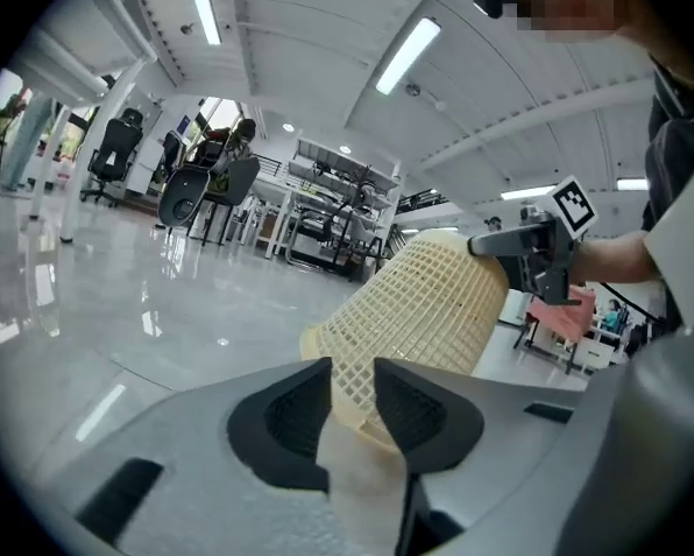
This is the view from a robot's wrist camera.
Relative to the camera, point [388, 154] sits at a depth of 3.23 m.
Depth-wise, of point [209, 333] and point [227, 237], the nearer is point [209, 333].
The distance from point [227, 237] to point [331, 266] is 1.60 m.
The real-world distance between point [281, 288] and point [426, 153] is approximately 3.95 m.
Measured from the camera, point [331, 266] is 2.71 m away.
